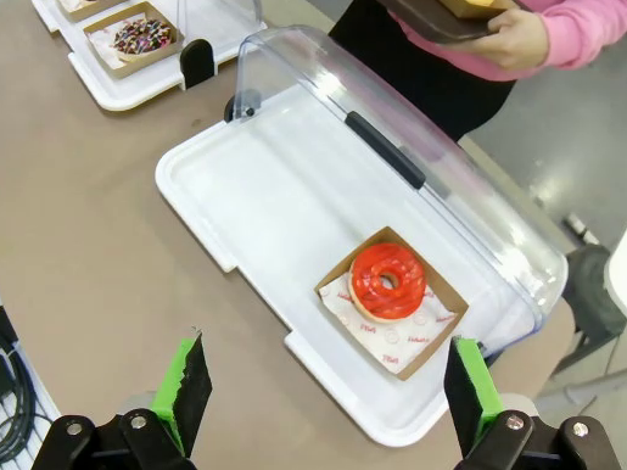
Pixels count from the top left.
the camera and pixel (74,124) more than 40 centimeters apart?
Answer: yes
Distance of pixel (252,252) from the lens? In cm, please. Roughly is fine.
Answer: Around 52 centimeters.
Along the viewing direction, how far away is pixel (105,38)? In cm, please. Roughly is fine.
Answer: Maybe 64 centimeters.
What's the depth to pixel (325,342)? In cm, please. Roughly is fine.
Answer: Roughly 48 centimeters from the viewpoint.
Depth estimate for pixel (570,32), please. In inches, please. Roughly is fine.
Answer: The depth is 18 inches.
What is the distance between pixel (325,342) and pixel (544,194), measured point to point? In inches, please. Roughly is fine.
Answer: Close to 70 inches.
